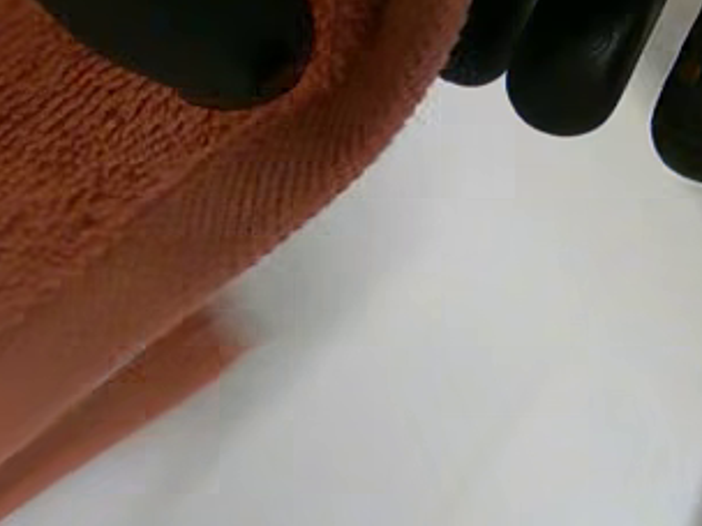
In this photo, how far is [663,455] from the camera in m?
0.448

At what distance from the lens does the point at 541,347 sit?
41.1 cm

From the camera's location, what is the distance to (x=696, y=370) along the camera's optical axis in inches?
19.56

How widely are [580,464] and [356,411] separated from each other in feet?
0.416

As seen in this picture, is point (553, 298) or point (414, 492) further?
point (553, 298)

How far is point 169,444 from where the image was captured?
282mm

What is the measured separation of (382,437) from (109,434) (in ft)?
0.338

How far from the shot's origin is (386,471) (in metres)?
0.332

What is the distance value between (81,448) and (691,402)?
33.7 centimetres

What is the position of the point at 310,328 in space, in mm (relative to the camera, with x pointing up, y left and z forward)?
(-23, 14, 329)

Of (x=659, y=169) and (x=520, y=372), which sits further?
(x=659, y=169)

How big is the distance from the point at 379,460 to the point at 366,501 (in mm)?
16

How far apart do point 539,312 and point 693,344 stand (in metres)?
0.138

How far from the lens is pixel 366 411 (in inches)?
13.16

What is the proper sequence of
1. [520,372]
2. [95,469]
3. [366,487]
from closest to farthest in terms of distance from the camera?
[95,469]
[366,487]
[520,372]

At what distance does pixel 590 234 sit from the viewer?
18.49 inches

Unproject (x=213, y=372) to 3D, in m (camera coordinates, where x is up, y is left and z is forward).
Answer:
(-0.034, 0.043, 0.299)

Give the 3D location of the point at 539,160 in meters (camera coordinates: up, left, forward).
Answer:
(0.053, -0.097, 0.460)

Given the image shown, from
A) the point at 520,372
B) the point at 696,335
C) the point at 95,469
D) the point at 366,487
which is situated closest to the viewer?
the point at 95,469

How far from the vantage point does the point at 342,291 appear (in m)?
0.343

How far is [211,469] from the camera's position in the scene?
0.947 ft

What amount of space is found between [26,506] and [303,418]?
0.094 m

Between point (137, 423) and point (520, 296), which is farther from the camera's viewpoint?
point (520, 296)
